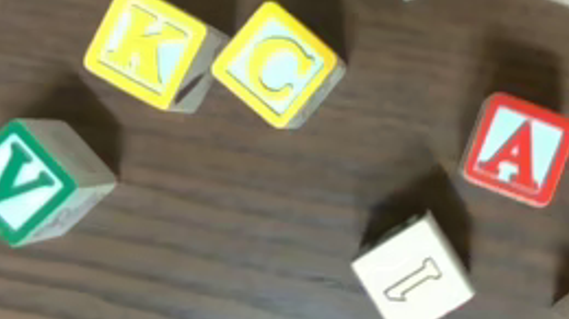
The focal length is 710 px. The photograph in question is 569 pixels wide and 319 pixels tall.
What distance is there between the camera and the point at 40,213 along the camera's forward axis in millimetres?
243

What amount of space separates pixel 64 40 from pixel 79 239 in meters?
0.071

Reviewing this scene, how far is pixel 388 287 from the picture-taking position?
0.732 ft

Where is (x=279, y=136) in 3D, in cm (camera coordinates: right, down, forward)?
(-0.1, -0.8, 25.9)

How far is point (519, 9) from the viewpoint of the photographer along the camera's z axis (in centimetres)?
24.2

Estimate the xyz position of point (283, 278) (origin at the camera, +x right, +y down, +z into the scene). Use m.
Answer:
(0.000, 0.043, 0.261)

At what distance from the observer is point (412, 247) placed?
0.725 feet

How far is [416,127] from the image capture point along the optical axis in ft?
0.820

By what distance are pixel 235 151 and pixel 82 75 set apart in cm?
6.0

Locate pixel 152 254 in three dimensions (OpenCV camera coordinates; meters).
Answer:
(-0.046, 0.035, 0.269)

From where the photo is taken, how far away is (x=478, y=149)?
0.712ft

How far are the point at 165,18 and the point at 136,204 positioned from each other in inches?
2.80

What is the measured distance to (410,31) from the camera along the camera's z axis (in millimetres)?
249

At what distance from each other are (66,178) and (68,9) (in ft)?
0.217

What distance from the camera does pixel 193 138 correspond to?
265mm

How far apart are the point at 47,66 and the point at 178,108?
0.193ft

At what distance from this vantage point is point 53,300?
0.908 feet

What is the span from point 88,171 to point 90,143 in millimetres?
19
